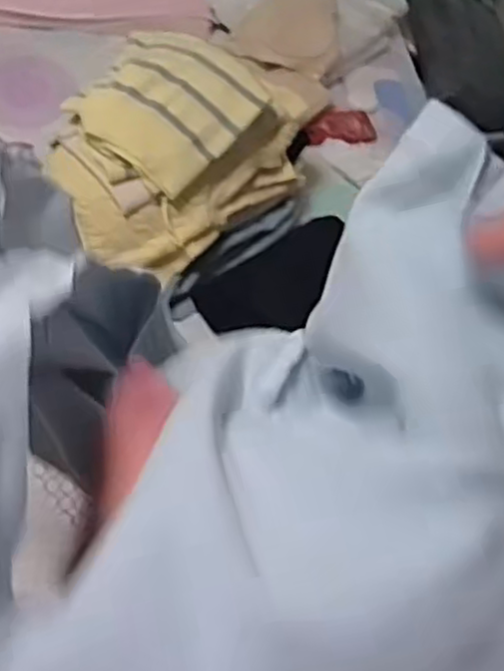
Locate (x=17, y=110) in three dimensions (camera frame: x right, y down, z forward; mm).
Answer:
(-429, -413, 1197)

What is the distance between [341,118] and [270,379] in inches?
43.56

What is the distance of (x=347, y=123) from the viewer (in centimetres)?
128.0

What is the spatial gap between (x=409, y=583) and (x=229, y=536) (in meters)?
0.04

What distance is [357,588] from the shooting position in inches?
7.15

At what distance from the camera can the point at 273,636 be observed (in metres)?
0.18

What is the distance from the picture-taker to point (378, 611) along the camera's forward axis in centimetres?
18.0

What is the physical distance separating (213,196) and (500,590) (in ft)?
2.68

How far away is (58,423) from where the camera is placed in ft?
1.15

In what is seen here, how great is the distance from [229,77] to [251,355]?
71.3cm

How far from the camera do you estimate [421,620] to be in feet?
0.59

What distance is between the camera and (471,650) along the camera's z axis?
183 mm

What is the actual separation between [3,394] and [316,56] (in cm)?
126.8

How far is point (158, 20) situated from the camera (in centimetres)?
137.1

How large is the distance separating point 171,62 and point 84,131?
14.8 centimetres

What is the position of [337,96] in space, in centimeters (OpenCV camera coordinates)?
(16.4, -47.4, 137.4)

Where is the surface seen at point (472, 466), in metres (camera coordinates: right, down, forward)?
(0.054, 0.032, 0.195)

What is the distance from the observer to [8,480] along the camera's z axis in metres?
0.21
